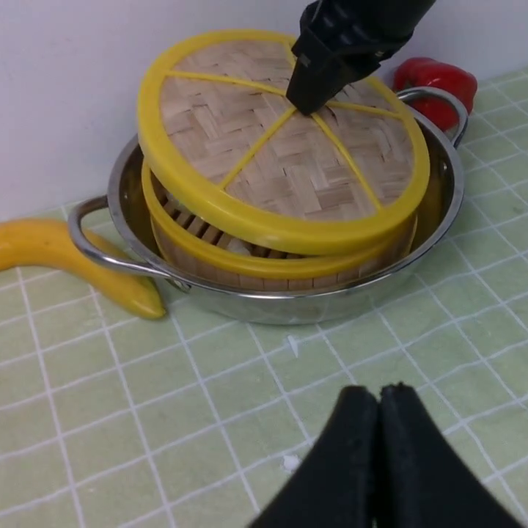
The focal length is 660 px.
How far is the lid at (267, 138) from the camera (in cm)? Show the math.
Actual size ≈ 20.7 cm
Edges: (145, 79), (414, 210)
Apparent size = sqrt((414 - 145)^2 + (210 - 79)^2) = 299 px
Depth = focal length * actual size / apparent size = 660 * 20.7 / 299 = 45.7 cm
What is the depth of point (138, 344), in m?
0.480
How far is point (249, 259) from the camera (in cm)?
44.5
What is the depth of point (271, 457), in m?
0.421
